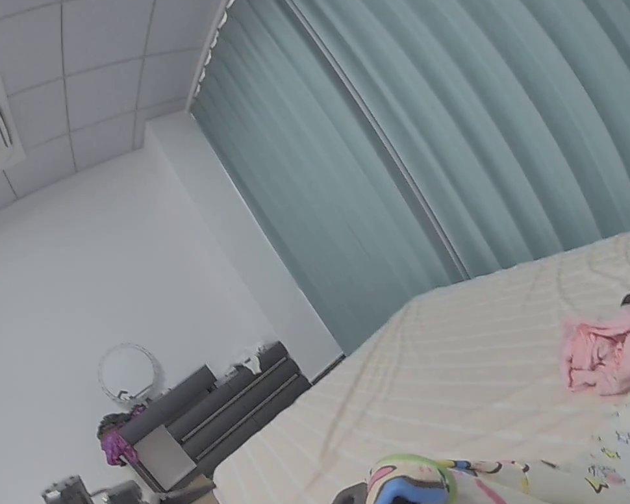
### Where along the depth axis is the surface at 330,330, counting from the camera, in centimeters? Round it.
309 centimeters.

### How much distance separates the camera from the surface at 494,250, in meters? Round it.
1.62 meters.

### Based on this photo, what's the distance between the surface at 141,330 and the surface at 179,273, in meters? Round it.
0.61 meters.

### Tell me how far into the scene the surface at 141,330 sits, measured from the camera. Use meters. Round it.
2.74 meters.

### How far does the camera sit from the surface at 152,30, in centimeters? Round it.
216 centimeters.

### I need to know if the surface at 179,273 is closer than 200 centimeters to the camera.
No.

